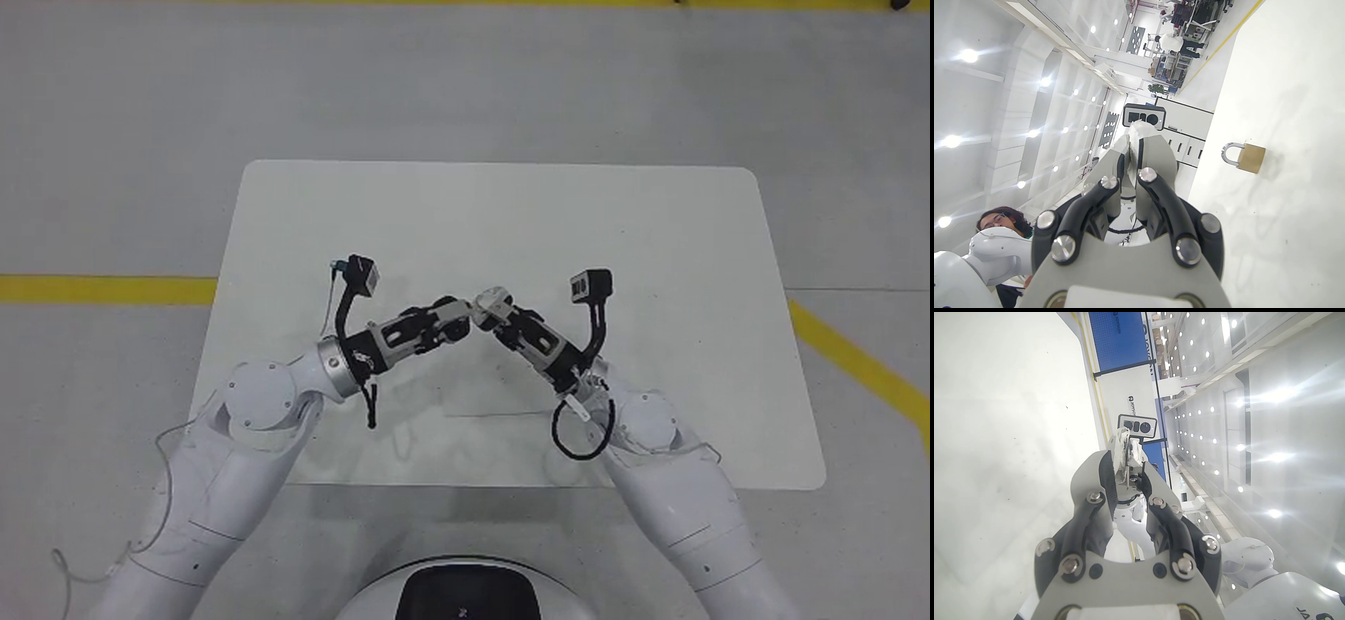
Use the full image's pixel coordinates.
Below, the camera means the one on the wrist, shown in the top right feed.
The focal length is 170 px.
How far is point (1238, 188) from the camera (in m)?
0.318
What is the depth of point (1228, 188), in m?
0.353
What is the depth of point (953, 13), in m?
2.065
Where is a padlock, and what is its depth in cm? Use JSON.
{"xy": [1249, 158], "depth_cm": 27.3}
